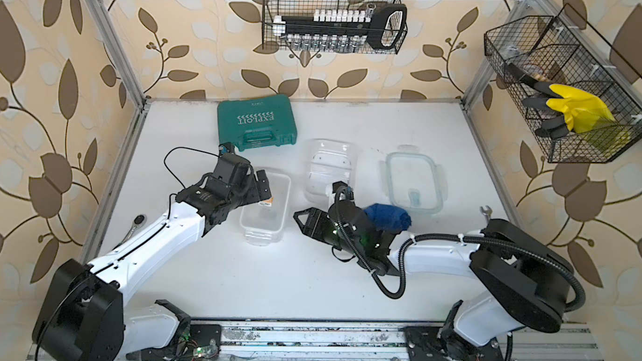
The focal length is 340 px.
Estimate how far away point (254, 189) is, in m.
0.762
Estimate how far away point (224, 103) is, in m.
1.170
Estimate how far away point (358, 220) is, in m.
0.664
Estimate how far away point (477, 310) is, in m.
0.572
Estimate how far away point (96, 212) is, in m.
1.010
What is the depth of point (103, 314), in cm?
40.1
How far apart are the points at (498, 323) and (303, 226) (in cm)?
39.5
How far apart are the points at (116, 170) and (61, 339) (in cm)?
74.7
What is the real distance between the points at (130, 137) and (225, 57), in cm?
43.2
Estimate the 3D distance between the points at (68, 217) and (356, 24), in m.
0.868
